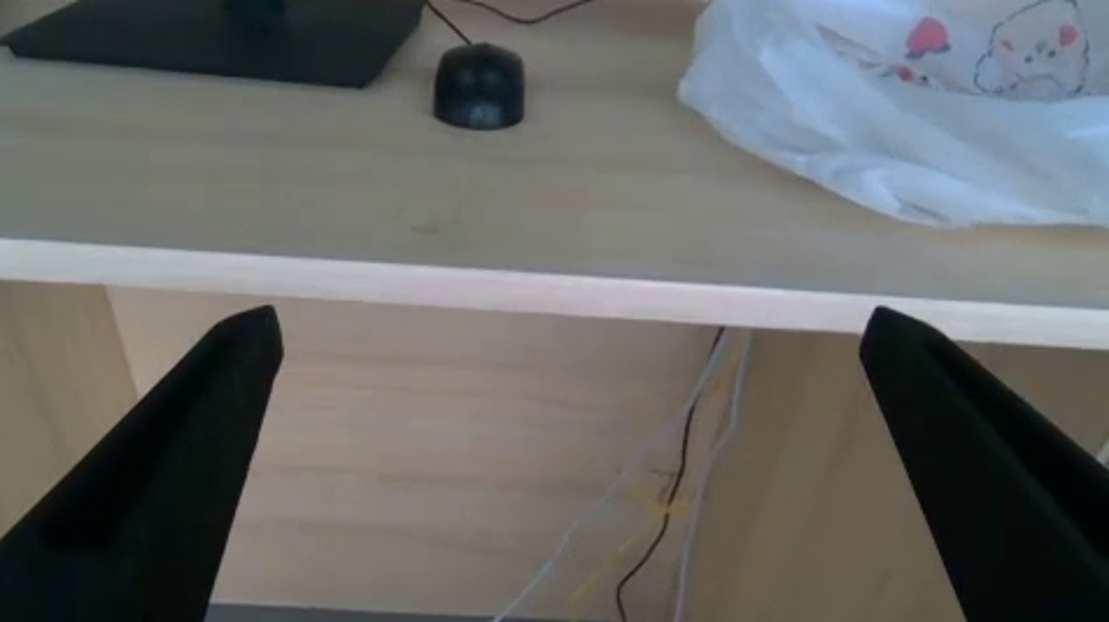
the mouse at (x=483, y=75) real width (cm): 5
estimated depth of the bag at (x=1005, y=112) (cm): 28
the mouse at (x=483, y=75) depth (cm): 39
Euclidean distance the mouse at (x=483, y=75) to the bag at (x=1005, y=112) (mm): 234
